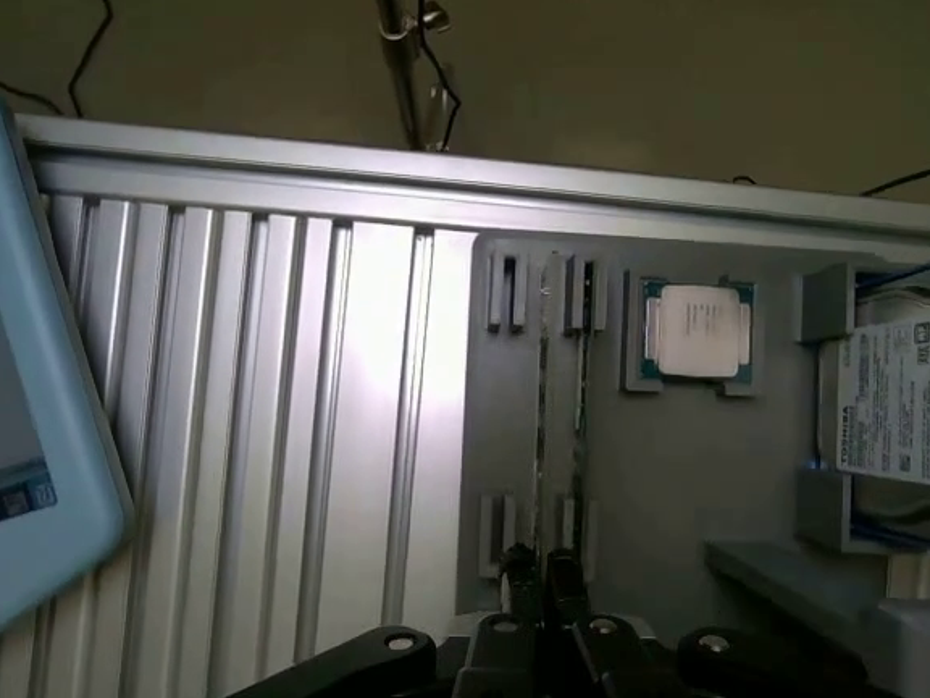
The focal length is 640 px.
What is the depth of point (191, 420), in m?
0.297
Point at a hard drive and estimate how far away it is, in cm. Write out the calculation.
Location: (909, 386)
Endpoints: (910, 270), (910, 542)
Size in pixels = 542 - 270 = 272 px
Actual size: about 10.5 cm
Depth = focal length * actual size / size in pixels = 640 * 10.5 / 272 = 24.7 cm
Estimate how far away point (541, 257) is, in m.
0.302
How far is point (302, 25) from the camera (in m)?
1.169
